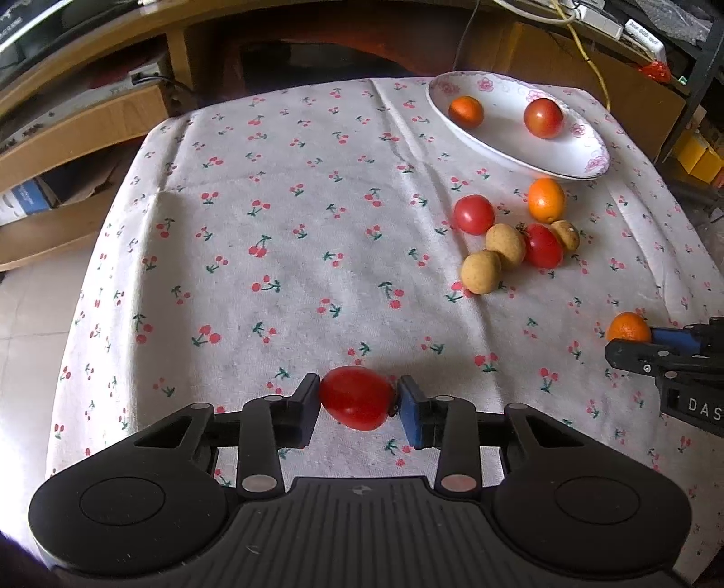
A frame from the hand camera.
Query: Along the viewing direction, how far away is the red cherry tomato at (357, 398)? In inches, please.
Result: approx. 5.3 in
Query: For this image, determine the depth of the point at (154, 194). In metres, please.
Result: approx. 0.218 m
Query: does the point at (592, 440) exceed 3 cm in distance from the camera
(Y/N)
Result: Y
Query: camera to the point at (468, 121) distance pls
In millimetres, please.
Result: approx. 249 mm
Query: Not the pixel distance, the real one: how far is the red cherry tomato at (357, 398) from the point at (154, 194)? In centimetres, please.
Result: approx. 21.8 cm
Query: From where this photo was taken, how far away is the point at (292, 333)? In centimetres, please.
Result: approx. 18.3 cm
